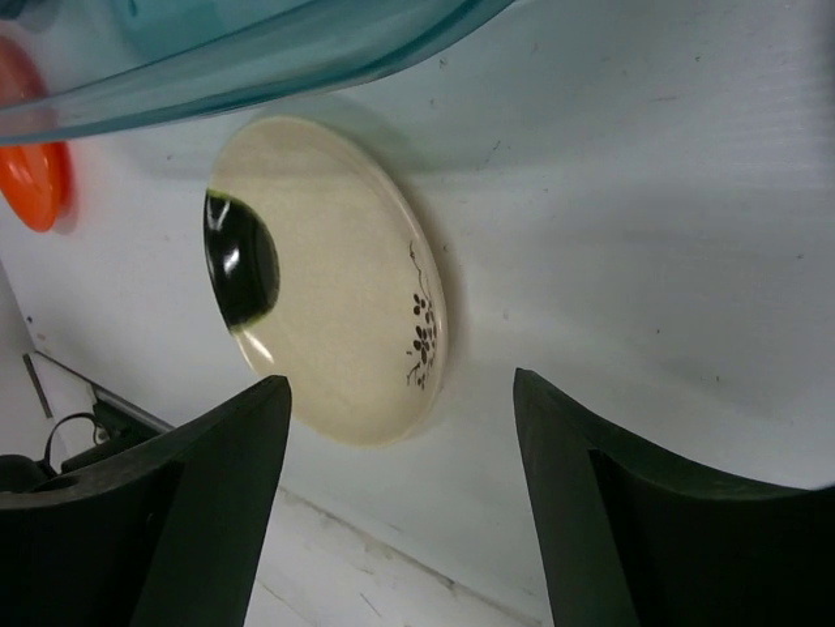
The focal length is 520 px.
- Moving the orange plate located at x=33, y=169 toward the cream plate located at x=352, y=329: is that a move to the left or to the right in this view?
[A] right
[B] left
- [A]
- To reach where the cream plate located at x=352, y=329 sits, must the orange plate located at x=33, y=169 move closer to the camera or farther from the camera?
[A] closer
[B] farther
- [A]
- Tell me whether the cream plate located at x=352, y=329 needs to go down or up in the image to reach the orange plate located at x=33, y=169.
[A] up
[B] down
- [A]
